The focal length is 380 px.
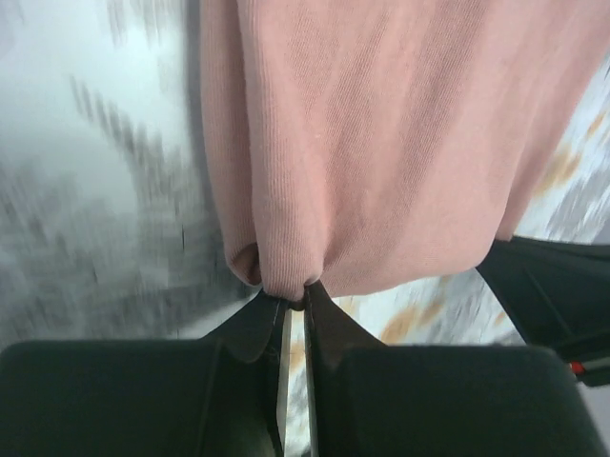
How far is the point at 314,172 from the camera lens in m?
0.125

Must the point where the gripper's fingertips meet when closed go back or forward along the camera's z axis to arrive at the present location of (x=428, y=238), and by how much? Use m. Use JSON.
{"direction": "forward", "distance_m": 0.027}

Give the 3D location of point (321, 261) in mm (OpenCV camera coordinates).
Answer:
(9, 11, 137)

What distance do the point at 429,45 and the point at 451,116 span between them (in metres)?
0.032

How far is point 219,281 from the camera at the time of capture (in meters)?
0.130

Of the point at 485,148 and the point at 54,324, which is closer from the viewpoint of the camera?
the point at 54,324

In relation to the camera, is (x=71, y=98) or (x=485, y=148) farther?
(x=485, y=148)

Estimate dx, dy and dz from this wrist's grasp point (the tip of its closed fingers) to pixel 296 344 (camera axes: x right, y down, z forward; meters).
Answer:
(0.001, 0.037, 0.035)

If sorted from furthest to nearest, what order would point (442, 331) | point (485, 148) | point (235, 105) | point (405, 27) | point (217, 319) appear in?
1. point (442, 331)
2. point (485, 148)
3. point (217, 319)
4. point (405, 27)
5. point (235, 105)

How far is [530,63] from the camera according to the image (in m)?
0.167

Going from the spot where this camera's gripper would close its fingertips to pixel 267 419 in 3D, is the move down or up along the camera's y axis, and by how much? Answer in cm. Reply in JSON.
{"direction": "down", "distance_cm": 2.3}

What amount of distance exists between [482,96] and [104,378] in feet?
0.561

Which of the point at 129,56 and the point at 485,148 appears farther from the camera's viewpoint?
the point at 485,148

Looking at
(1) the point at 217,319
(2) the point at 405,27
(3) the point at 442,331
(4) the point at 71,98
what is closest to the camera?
(4) the point at 71,98

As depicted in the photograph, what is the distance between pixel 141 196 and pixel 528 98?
7.24 inches

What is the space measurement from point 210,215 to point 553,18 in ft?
0.558

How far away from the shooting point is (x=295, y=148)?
0.359ft

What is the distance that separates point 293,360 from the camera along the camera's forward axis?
191 mm

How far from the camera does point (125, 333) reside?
0.117 m

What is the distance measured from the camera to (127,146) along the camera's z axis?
88 millimetres

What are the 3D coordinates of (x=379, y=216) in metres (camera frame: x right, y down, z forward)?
(0.034, -0.006, 0.153)

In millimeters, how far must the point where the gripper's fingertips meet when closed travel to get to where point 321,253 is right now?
19

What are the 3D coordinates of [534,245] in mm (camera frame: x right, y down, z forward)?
(142, 8, 222)

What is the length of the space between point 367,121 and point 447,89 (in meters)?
0.039

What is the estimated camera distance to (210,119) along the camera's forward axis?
0.095 metres

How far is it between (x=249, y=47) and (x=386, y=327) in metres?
0.202

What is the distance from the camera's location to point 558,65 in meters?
0.184
